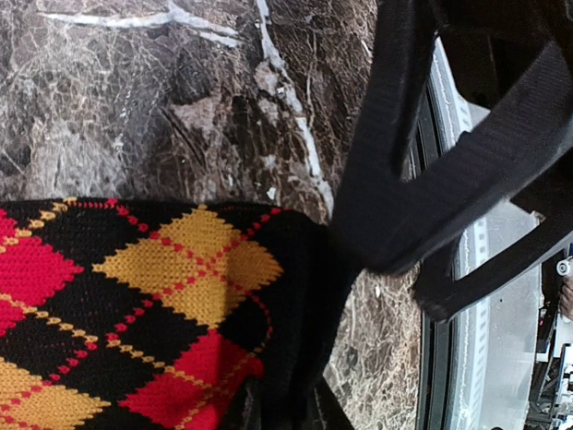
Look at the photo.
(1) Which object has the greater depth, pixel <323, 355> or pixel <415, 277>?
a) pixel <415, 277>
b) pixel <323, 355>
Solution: a
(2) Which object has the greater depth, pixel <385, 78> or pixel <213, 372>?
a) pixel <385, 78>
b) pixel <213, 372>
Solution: b
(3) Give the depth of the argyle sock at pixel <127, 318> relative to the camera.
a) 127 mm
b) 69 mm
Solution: b
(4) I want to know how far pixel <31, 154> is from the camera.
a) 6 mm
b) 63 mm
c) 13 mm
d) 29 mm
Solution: b
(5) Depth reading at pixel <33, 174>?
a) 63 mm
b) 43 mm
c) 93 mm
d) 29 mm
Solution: a
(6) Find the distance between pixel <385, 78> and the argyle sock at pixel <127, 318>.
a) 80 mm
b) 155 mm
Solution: a
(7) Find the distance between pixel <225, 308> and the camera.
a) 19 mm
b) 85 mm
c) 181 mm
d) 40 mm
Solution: b
